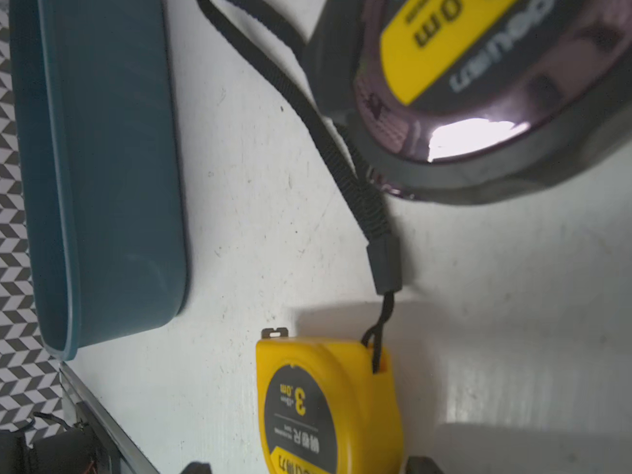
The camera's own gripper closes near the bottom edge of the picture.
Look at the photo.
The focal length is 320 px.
Q1. I need the distance between the fingertips and the strap near x=362, y=195. Roughly is fine.
A1. approx. 8 centimeters

Q2. What's the z-distance of the dark teal storage box near x=88, y=40 from the camera? Roughly is fine.
A2. approx. 15 centimeters

Q3. Does reaching the dark teal storage box near x=88, y=40 mean moving the hand left or right?
A3. left

Q4. by how far is the dark teal storage box near x=88, y=40 above or below the gripper axis in the wrist cam image
Roughly is fine.
A4. up: 12 centimeters

